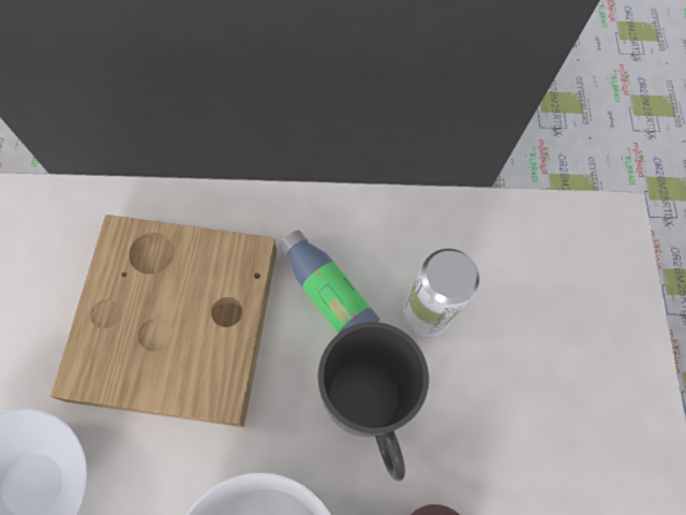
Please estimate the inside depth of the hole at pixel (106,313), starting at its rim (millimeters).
about 3 millimetres
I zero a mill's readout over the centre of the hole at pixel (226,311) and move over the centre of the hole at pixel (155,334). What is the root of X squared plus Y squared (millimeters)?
about 73 millimetres
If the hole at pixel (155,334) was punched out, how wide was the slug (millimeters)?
about 34 millimetres
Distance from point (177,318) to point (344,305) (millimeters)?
about 170 millimetres
